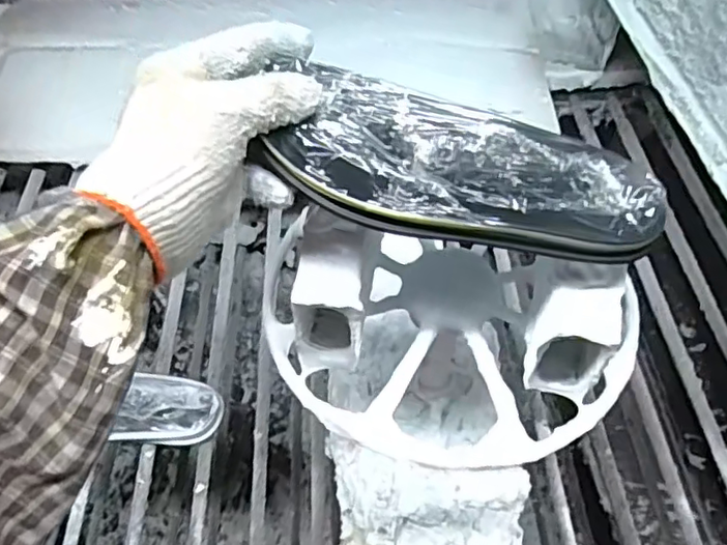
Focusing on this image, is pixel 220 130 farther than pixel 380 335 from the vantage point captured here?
No

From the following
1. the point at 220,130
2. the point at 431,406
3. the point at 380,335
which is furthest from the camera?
the point at 380,335

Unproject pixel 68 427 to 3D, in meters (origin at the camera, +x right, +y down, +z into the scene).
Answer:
(-0.131, 0.069, 0.284)

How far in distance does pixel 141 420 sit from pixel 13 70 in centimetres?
74.3

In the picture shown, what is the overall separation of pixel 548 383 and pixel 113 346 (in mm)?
286

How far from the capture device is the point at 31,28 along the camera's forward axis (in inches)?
46.64

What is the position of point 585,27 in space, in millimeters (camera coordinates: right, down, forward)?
(409, -451, 1178)

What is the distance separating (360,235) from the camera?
42.3 centimetres

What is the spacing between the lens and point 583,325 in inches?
15.23

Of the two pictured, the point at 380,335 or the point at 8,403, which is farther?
the point at 380,335

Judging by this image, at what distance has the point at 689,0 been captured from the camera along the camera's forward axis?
832mm

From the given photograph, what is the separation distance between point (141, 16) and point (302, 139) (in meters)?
1.08

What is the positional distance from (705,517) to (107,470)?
38.43 inches

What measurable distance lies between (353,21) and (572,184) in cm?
93.0

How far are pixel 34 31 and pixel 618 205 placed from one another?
118.2 cm

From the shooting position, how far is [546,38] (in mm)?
1148

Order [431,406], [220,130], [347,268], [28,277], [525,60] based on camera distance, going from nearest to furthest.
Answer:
1. [28,277]
2. [220,130]
3. [347,268]
4. [431,406]
5. [525,60]

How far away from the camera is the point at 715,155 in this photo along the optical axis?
0.77m

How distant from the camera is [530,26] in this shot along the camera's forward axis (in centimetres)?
117.1

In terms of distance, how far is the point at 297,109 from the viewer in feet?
1.16

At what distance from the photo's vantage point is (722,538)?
3.228 ft

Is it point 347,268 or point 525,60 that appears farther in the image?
point 525,60

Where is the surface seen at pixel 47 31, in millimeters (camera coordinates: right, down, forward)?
(-589, -448, 1190)
